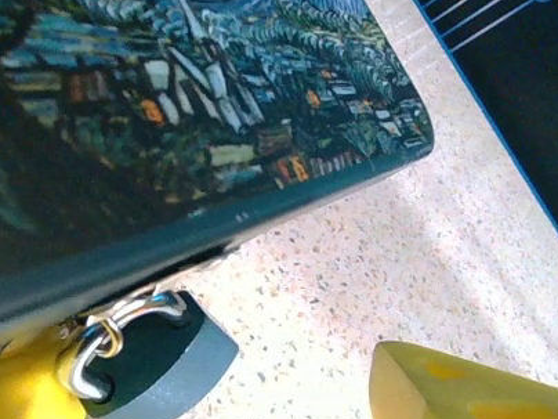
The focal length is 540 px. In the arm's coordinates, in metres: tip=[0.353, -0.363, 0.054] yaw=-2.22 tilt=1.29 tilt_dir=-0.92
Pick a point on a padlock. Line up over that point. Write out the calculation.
Padlock: at (163, 374)
Where the gripper would land: (103, 418)
Error right in the image ~ -0.013 m (as if seen from straight overhead; perspective puts the point's pixel right of the landing spot)
Error up in the image ~ -0.004 m
Image right, in the arm's axes = (cos(yaw), sin(yaw)) = (cos(-2.22), sin(-2.22)) = (-0.605, -0.797)
Image up, in the arm's axes = (-sin(yaw), cos(yaw)) = (0.797, -0.605)
Move = error right * image right + error up * image up = -0.013 * (-0.605, -0.797) + (-0.004) * (0.797, -0.605) = (0.005, 0.013) m
Goal = tip + move = (0.353, -0.363) + (0.005, 0.013) = (0.358, -0.350) m
Length of the move = sqrt(0.005**2 + 0.013**2) = 0.014 m
Lined up before the move (within 0.02 m)? 0.014 < 0.02, so yes
